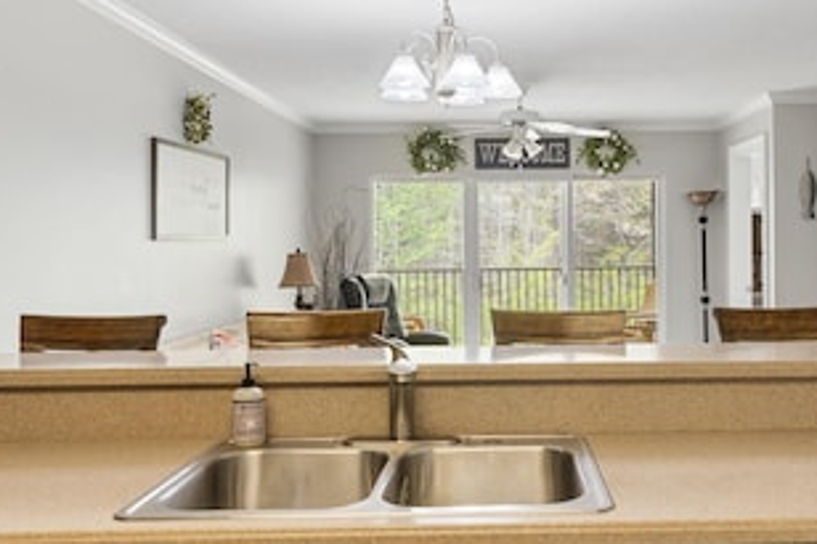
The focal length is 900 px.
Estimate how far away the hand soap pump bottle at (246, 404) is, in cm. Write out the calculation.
Edge pixels: (249, 361), (249, 448)
Actual size ≈ 18.8 cm
Size in pixels = 448 - 361 = 87 px
Depth = focal length * actual size / size in pixels = 900 * 18.8 / 87 = 194.5 cm
